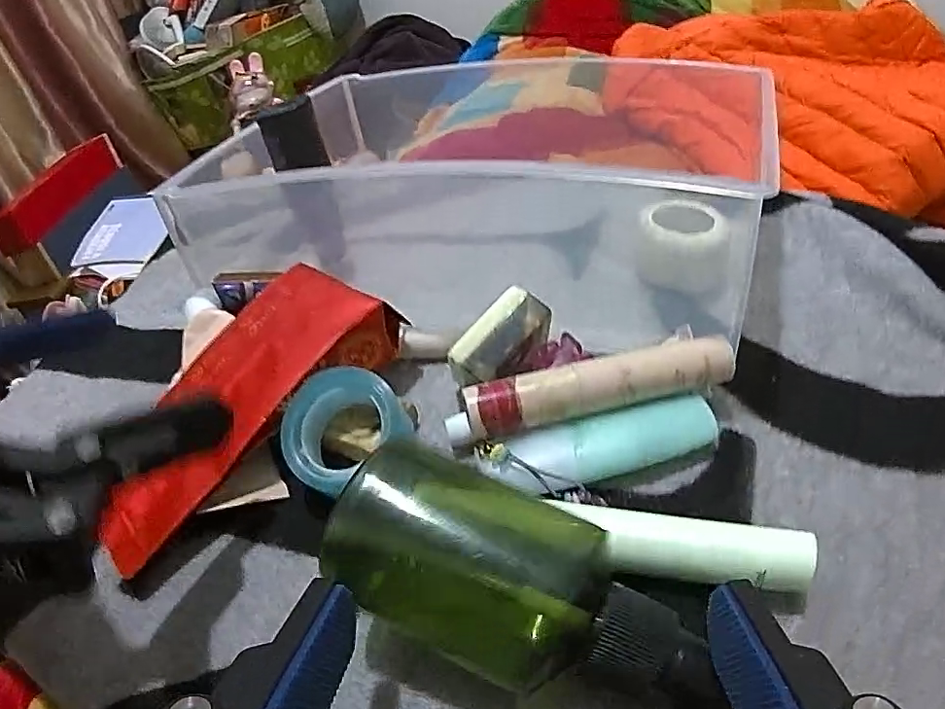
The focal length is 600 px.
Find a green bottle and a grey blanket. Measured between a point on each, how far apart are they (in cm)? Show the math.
Green bottle: pixel (487, 573), depth ~ 11.1 cm
Grey blanket: pixel (908, 410), depth ~ 18.0 cm
Offset across the image ~ 14.5 cm
Depth offset = 18.0 - 11.1 = 6.9 cm
Distance = sqrt(offset across the image**2 + depth offset**2) = sqrt(14.5**2 + 6.9**2) = 16.1 cm
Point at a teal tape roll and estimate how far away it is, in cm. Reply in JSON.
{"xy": [341, 388], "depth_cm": 18.3}
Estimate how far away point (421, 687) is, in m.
0.14
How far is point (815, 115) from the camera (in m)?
0.42
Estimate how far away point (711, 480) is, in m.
0.17
